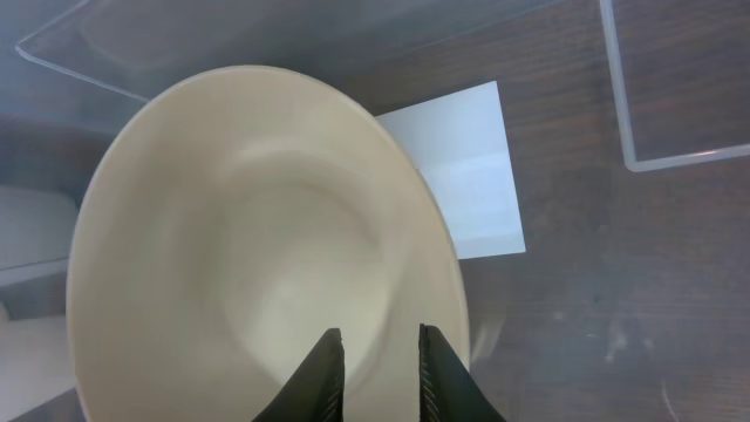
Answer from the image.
How far is the white bowl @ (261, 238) from where the picture was taken? Roughly is fine.
207 millimeters.

left/right distance from the fingertips to the white bowl
Roughly is fine.
60 millimeters left.

